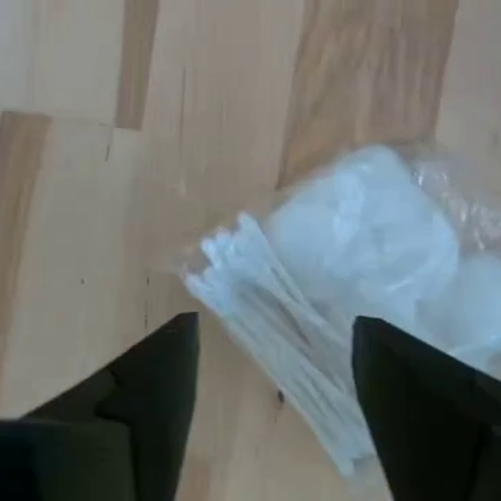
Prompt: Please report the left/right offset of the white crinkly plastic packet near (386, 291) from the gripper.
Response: 31 mm right

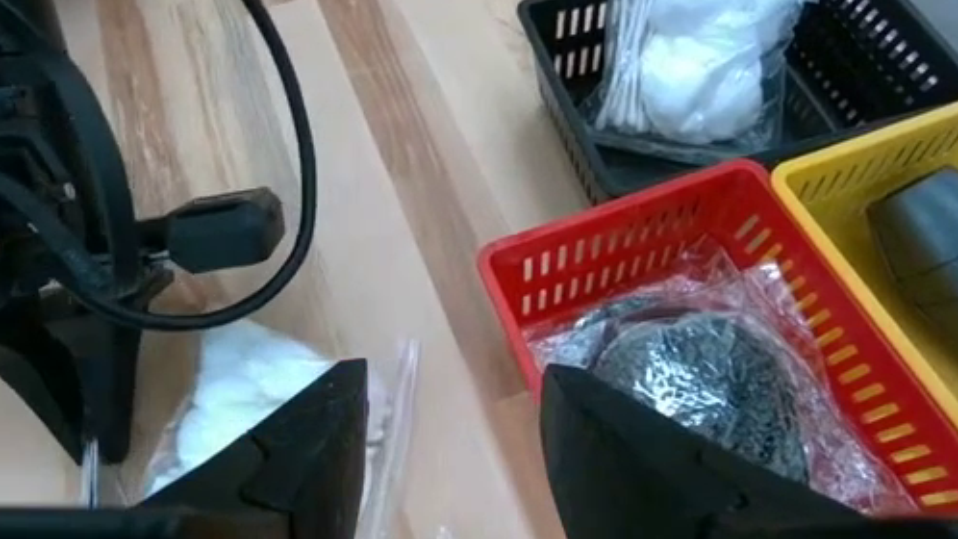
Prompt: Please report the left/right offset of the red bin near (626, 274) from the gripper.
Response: 84 mm right

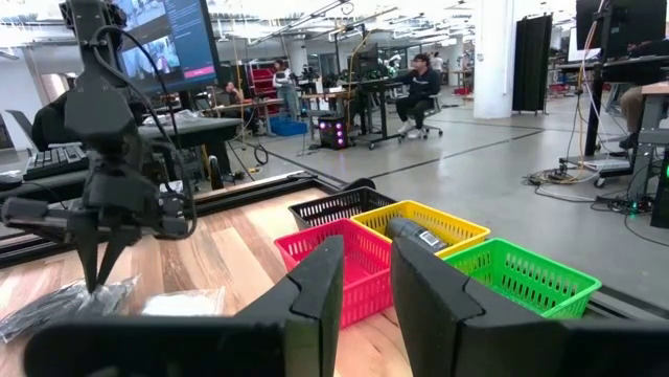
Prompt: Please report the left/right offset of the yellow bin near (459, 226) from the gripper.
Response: 152 mm right

